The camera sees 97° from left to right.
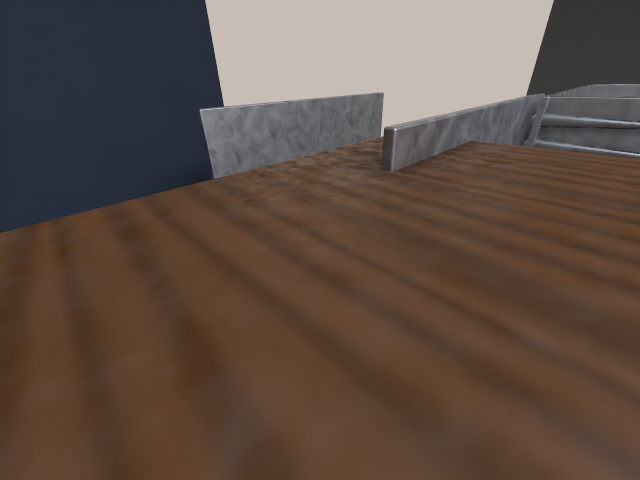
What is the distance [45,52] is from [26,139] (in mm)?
319

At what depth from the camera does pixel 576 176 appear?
428mm

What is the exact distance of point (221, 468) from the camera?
0.12 meters

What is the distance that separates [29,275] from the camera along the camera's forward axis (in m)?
0.24

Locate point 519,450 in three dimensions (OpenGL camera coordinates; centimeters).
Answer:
(8.4, -8.9, -12.0)

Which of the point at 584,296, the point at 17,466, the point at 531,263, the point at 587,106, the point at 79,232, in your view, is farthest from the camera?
the point at 587,106

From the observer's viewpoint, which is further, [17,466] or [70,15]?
[70,15]

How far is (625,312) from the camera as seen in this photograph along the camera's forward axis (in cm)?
18.6

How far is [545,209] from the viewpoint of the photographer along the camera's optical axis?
0.33m

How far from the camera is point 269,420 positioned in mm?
134

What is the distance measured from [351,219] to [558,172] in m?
0.37

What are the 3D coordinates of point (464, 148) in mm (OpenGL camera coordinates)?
(311, 197, -613)

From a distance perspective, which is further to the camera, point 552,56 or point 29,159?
point 552,56

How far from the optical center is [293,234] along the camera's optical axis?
0.967ft

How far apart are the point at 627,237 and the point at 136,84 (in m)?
1.60

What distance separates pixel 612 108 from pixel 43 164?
1.95 meters

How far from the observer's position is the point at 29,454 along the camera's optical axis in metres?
0.12

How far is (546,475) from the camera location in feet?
0.37

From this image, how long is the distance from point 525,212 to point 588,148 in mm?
850

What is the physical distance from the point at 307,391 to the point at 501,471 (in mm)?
87

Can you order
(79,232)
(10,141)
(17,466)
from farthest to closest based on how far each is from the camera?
(10,141), (79,232), (17,466)

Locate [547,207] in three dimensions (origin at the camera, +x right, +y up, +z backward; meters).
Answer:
(0.267, 0.038, -0.334)

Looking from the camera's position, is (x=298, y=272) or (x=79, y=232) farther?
(x=79, y=232)
